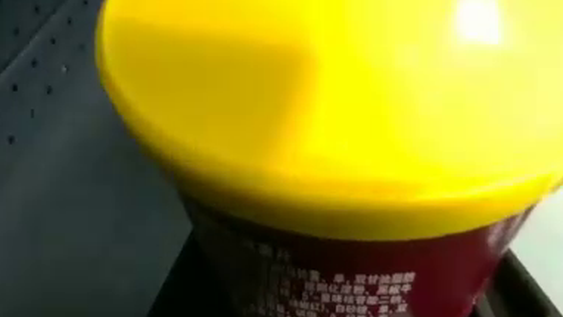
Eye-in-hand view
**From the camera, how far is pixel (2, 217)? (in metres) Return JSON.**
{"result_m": 0.300}

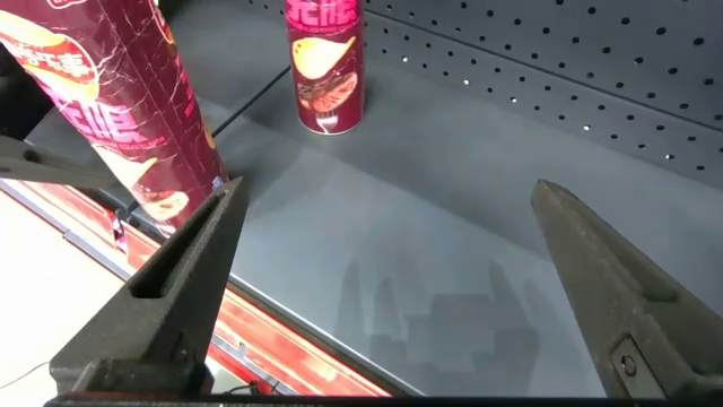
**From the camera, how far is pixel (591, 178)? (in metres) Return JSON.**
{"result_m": 0.327}

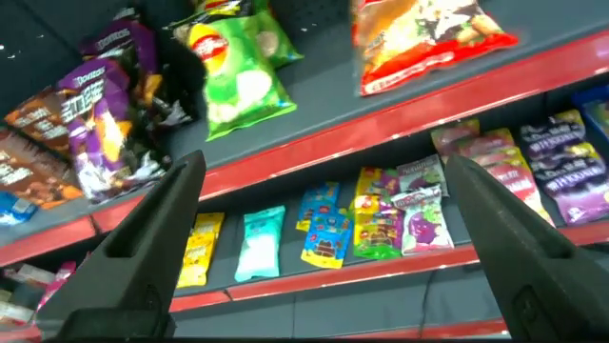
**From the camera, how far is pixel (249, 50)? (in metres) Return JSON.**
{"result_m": 0.471}

